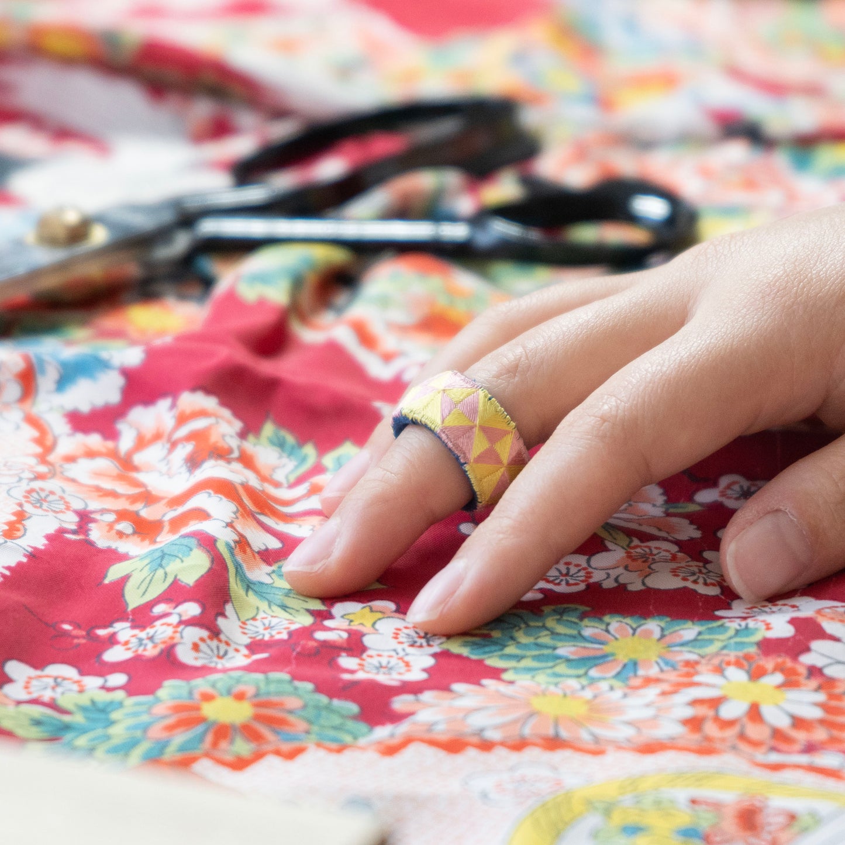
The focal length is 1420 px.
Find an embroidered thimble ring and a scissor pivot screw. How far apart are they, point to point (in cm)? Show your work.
Embroidered thimble ring: at (467, 431), depth ≈ 22.8 cm
Scissor pivot screw: at (64, 227), depth ≈ 31.2 cm
Difference in the image plane ≈ 9.6 cm
Depth difference = 31.2 − 22.8 = 8.4 cm
Distance = √(difference in the image plane² + depth difference²) = √(9.6² + 8.4²) = 12.8 cm
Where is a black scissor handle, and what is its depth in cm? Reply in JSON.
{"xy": [427, 145], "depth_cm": 38.1}
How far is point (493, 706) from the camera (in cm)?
19.7
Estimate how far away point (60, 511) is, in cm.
23.6
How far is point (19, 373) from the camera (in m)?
0.274
